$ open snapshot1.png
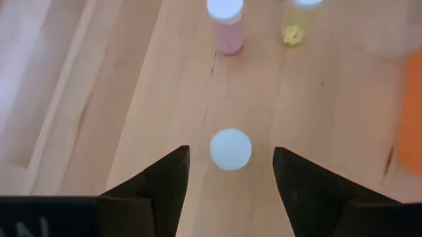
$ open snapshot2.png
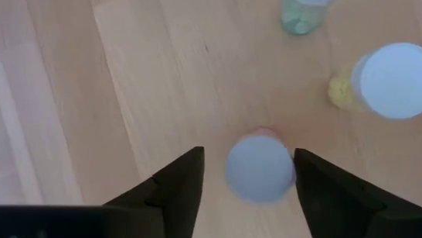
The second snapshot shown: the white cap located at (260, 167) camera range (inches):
3.8
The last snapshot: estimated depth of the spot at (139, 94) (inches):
6.8
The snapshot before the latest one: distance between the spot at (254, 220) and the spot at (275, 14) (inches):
7.8
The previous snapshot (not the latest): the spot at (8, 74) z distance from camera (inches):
9.8
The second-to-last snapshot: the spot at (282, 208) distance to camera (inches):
7.2
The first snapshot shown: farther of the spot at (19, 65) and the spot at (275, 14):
spot at (19, 65)
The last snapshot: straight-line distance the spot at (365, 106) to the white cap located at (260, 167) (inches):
1.8
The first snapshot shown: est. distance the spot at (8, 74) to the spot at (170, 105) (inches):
8.0
